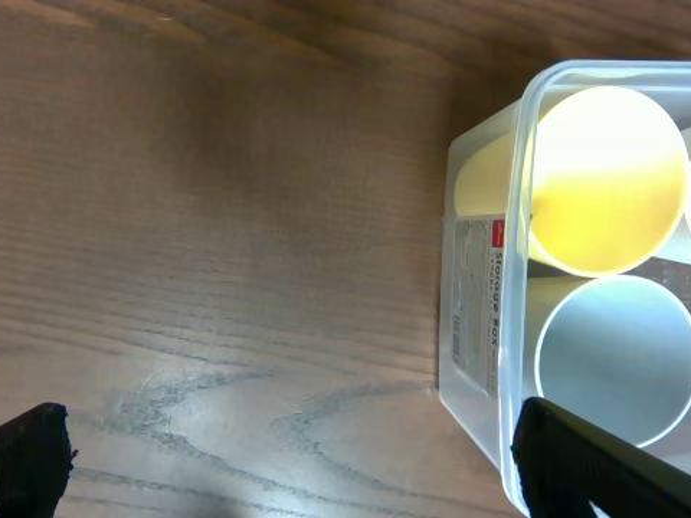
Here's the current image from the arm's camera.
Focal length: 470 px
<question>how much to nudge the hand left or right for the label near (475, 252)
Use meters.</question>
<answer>0.093 m to the right</answer>
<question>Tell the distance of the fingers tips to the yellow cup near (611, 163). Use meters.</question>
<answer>0.212 m</answer>
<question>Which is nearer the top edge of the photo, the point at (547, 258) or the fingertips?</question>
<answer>the point at (547, 258)</answer>
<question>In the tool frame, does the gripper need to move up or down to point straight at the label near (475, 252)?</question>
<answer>down</answer>
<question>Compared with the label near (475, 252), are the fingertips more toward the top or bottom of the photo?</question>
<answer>bottom</answer>
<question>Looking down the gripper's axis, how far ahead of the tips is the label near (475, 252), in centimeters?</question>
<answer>13.4 cm</answer>
